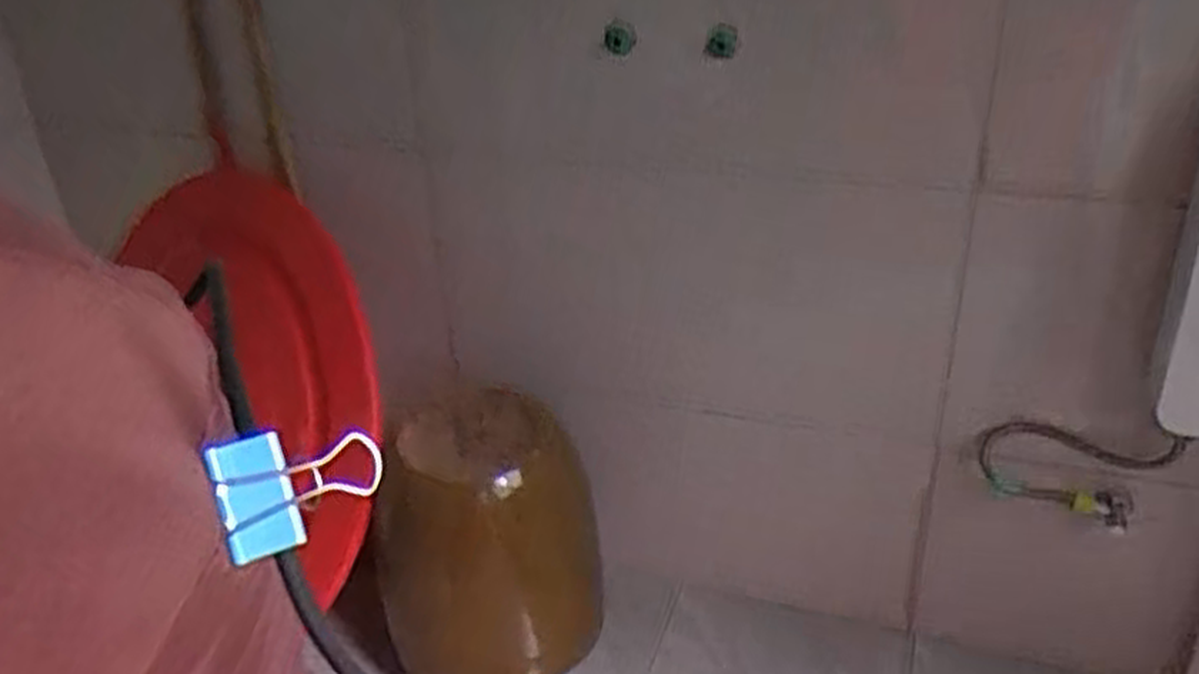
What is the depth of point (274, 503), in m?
0.203
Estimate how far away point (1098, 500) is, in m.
1.306
